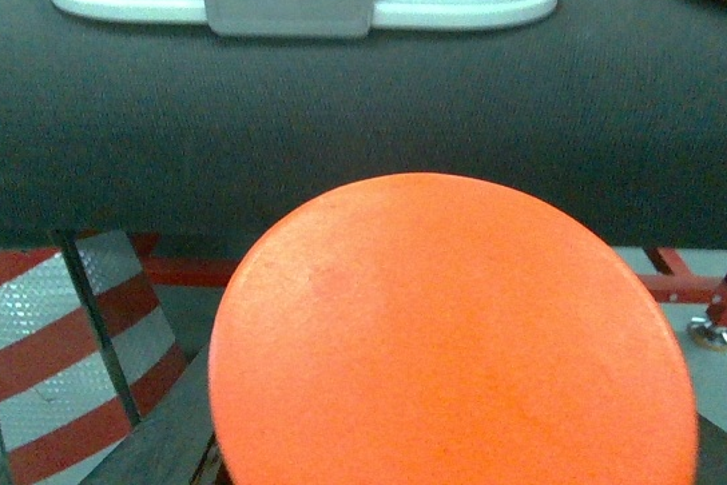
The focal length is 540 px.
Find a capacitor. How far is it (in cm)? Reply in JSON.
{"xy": [451, 340], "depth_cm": 6.0}
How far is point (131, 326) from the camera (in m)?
0.66
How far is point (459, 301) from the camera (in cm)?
6.2
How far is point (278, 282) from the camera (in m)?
0.07
